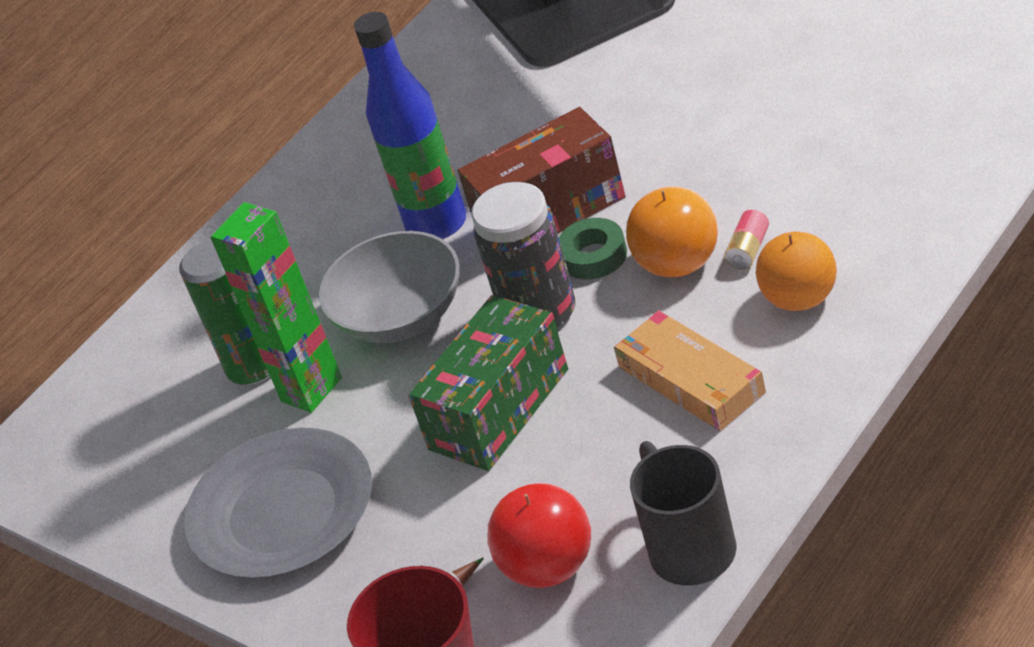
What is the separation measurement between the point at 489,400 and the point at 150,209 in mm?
1597

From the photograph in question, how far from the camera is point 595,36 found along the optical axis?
82.03 inches

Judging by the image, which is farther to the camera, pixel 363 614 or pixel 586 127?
pixel 586 127

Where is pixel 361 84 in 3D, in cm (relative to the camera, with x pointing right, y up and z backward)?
(-15.9, 24.5, -213.1)

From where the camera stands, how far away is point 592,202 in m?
1.895

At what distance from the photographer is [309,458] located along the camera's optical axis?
1748 mm

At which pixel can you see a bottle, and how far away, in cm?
(408,136), 184.3 cm

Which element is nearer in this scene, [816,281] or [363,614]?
[363,614]

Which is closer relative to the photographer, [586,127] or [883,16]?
[586,127]

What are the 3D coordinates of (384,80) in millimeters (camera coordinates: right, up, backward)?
(-116, 212, -1816)

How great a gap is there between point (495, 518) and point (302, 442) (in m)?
0.248

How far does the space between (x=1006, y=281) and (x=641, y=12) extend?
0.796m

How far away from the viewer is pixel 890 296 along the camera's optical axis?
174.6cm

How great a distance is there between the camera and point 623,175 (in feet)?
6.348

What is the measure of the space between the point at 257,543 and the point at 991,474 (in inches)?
42.02

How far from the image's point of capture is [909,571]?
7.754ft

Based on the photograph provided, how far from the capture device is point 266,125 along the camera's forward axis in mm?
3251

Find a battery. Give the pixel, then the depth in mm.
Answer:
[746,239], 1798 mm

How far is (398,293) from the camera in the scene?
1.879 metres
